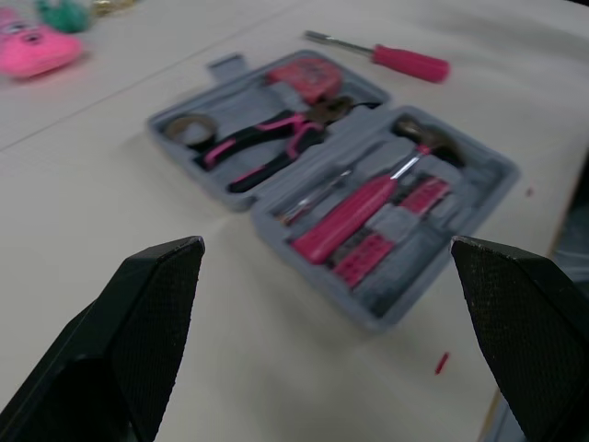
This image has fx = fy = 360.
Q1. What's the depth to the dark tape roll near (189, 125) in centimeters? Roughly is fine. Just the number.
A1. 30

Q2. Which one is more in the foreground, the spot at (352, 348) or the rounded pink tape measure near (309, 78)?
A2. spot at (352, 348)

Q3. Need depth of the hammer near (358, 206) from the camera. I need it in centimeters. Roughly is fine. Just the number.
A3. 26

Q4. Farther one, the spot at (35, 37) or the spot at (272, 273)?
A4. spot at (35, 37)

